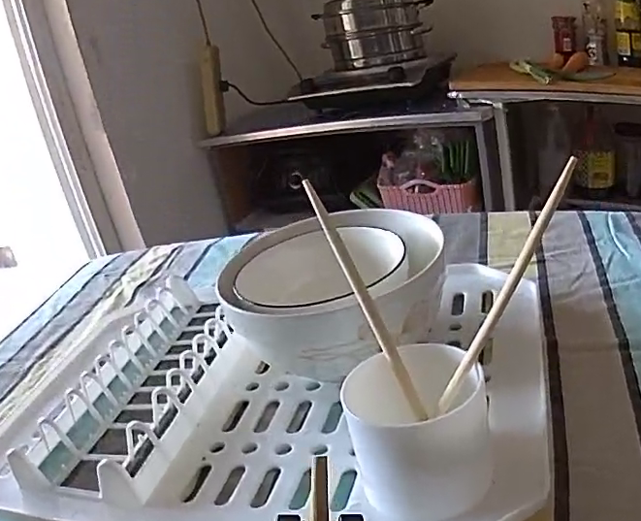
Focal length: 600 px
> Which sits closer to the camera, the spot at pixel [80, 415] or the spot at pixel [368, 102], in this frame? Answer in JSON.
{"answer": "spot at pixel [80, 415]"}
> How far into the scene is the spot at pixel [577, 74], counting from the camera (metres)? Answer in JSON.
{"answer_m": 1.169}
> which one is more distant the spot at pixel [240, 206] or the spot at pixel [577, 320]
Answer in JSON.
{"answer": "spot at pixel [240, 206]"}
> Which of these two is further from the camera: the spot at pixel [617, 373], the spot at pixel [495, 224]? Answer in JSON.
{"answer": "spot at pixel [495, 224]"}
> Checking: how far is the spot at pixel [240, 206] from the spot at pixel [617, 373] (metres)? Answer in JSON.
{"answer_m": 1.366}
